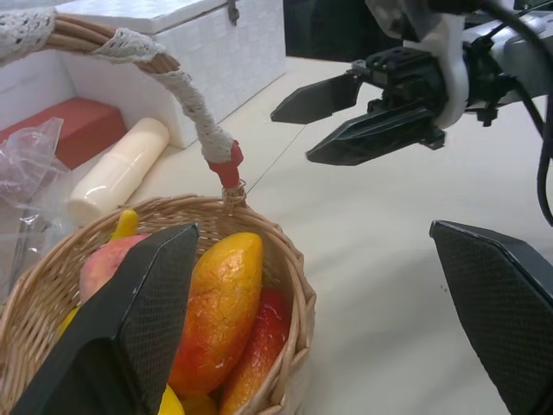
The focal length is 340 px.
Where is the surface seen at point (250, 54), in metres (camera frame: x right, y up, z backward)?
(-0.041, 0.281, -0.620)

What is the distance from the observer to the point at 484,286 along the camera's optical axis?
0.076 m

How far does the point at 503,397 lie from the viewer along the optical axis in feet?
0.229

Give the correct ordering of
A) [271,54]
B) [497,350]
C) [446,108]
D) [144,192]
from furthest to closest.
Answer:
[271,54]
[144,192]
[446,108]
[497,350]

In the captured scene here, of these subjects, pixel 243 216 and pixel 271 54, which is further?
pixel 271 54

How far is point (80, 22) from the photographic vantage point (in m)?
0.128

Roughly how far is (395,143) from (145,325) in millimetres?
168

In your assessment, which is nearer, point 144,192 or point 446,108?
point 446,108

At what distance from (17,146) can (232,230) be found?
1.164 ft

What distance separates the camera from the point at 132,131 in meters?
0.528

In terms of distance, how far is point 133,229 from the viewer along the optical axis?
0.258 m

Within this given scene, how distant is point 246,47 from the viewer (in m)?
0.604

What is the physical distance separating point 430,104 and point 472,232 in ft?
0.473

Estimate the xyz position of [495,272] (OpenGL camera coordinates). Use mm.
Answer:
(48, -14, -72)

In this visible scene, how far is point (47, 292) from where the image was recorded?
0.781 feet

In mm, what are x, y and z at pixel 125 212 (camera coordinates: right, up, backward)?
(-110, -2, -257)

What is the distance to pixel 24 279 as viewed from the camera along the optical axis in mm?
226

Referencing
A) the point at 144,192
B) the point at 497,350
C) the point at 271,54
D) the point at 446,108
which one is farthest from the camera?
the point at 271,54

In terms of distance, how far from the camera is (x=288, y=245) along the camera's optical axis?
0.794 feet

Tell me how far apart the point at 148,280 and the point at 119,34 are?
121 millimetres

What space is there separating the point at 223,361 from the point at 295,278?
6.6 centimetres

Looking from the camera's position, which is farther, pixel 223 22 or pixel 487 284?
pixel 223 22

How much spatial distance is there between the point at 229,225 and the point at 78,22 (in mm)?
173
